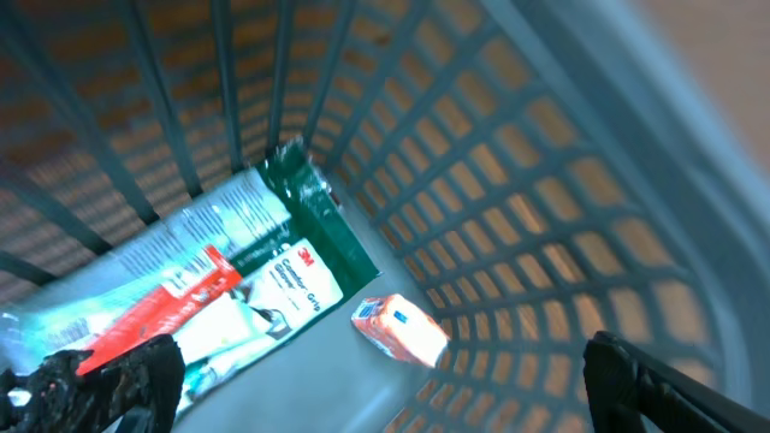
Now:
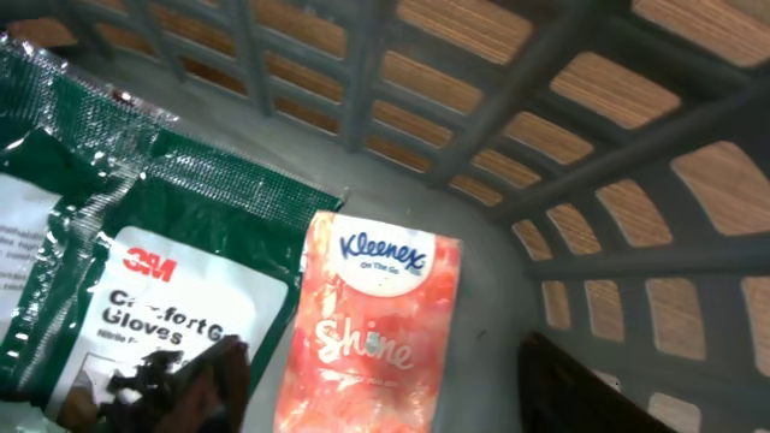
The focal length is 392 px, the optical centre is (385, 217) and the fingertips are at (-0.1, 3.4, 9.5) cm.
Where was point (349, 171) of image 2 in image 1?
[389, 264]
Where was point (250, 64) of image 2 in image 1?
[386, 212]
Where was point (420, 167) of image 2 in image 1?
[419, 277]
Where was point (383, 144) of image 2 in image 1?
[411, 262]
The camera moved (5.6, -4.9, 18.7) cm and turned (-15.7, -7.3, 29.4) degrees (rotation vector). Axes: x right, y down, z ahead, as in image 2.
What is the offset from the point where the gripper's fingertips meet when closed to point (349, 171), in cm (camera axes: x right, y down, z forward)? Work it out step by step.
In image 1: (389, 264)
Lens distortion: small
Corrected for the turn = (389, 264) rotated by (15.7, 7.3, -29.4) degrees = (433, 139)
Disparity in x = 433 − 349 = 84 px
Pixels from centre = 433 − 385 = 48 px
Depth = (focal length × move right − pixels from centre × move ahead) / disparity = (392 × 5.6 − 48 × 18.7) / 84 = (2195.2 − 897.6) / 84 = 1297.6 / 84 = 15.4 cm
Right of the camera = (x − centre x) × depth / focal length = (349 − 385) × 15.4 / 392 = -1.4 cm
Down from the camera = (y − centre y) × depth / focal length = (171 − 217) × 15.4 / 392 = -1.8 cm
Offset = (right, down, depth) − fingertips = (-1.4, -1.8, 15.4) − (-0.1, 3.4, 9.5) = (-1.3, -5.2, 5.9) cm
Between the fingers? no
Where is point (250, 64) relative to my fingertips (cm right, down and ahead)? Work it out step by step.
In image 1: (386, 212)
Lens distortion: small
Corrected for the turn = (386, 212) rotated by (15.7, 7.3, -29.4) degrees = (405, 93)
Disparity in x = 405 − 250 = 155 px
Pixels from centre = 405 − 385 = 20 px
Depth = (focal length × move right − pixels from centre × move ahead) / disparity = (392 × 5.6 − 20 × 18.7) / 155 = (2195.2 − 374) / 155 = 1821.2 / 155 = 11.7 cm
Right of the camera = (x − centre x) × depth / focal length = (250 − 385) × 11.7 / 392 = -4.0 cm
Down from the camera = (y − centre y) × depth / focal length = (64 − 217) × 11.7 / 392 = -4.6 cm
Offset = (right, down, depth) − fingertips = (-4.0, -4.6, 11.7) − (-0.1, 3.4, 9.5) = (-3.9, -8.0, 2.2) cm
Between the fingers? no
